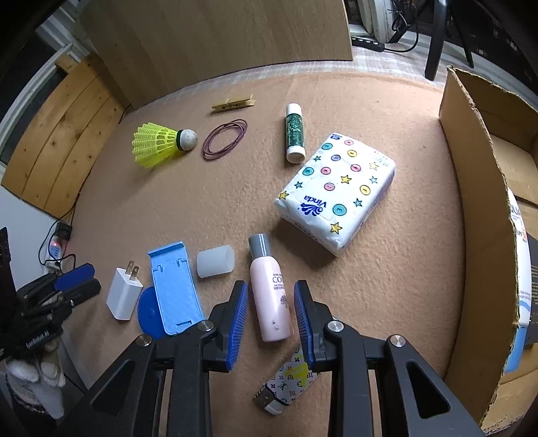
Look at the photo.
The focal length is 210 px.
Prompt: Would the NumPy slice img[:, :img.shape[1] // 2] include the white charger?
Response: yes

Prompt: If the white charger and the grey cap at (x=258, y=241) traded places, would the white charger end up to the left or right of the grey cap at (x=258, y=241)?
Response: right

